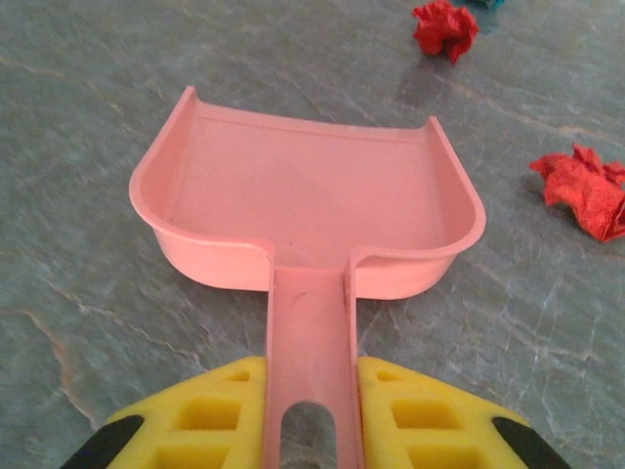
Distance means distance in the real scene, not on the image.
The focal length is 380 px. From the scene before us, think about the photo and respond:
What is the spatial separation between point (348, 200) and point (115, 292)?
0.113 metres

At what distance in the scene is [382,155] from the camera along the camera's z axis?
0.705ft

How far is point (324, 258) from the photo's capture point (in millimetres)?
173

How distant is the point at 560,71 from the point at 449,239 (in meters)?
0.236

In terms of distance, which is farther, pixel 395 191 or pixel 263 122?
pixel 263 122

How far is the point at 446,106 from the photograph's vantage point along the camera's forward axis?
0.259 m

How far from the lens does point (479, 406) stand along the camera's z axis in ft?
0.214

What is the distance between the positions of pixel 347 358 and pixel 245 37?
0.877 feet

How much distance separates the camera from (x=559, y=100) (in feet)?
0.917

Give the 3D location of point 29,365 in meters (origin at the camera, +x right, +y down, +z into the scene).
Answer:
(-0.102, 0.048, 0.135)

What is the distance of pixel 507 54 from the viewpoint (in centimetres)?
31.3

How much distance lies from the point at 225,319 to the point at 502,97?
0.810ft

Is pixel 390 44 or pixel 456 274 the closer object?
pixel 456 274

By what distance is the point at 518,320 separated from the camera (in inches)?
6.53

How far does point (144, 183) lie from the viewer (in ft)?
0.464

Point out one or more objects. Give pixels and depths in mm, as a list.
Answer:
- pink plastic dustpan [302, 205]: 188 mm

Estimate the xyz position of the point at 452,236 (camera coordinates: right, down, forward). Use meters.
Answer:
(0.059, 0.002, 0.165)

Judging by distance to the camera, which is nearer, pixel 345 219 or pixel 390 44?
pixel 345 219
